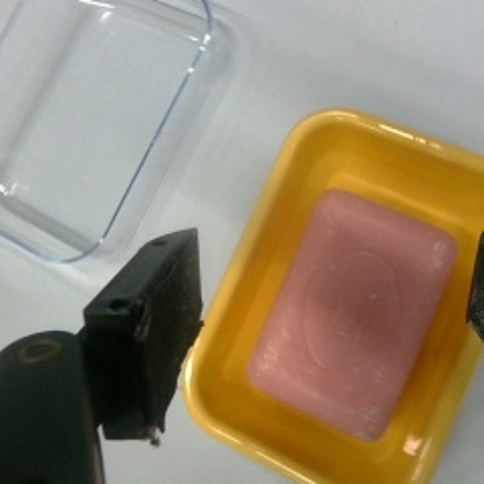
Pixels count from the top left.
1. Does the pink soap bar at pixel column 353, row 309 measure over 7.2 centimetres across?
no
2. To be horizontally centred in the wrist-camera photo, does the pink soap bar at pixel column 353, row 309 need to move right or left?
left
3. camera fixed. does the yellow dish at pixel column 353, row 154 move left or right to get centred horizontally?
left
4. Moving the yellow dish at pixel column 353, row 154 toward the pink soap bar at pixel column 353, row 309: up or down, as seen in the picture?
down
